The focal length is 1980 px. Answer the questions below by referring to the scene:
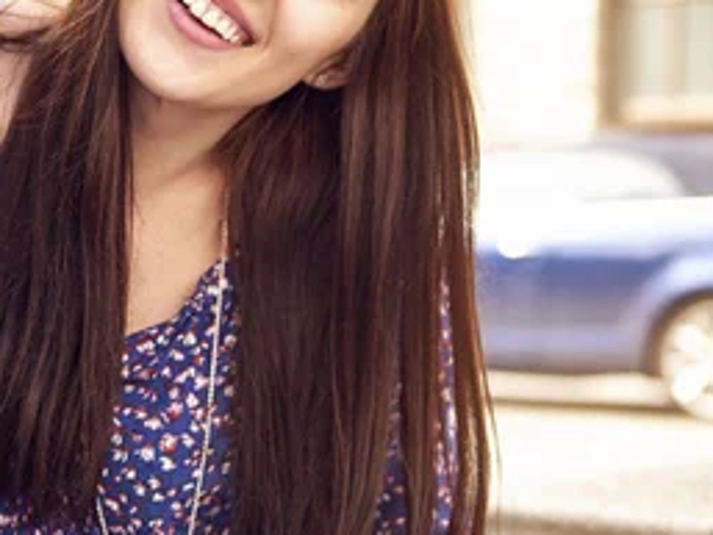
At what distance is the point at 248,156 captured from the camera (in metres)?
2.68

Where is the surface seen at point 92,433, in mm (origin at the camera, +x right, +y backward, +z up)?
(-315, -2369, -199)

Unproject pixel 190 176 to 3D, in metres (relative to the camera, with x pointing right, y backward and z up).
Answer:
(-0.22, -2.65, 0.12)

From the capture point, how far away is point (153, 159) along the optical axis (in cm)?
259

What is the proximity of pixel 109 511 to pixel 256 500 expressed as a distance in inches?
7.4

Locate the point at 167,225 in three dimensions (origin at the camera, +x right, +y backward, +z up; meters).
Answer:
(-0.25, -2.60, 0.05)

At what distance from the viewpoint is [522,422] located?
439 inches

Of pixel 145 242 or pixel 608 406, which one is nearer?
pixel 145 242

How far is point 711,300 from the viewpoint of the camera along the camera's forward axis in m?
11.2

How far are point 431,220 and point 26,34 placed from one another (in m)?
0.59

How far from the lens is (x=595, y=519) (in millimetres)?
3238

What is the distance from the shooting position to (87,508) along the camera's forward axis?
93.6 inches

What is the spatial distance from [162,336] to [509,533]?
1110 mm

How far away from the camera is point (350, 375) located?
2.54 meters

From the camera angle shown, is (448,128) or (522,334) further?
(522,334)

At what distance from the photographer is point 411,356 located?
101 inches

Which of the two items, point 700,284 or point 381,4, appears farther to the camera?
point 700,284

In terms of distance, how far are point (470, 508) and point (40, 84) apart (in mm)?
787

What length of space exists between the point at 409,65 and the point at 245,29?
0.30 metres

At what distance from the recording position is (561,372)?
11.7 m

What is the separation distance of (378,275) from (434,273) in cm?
8
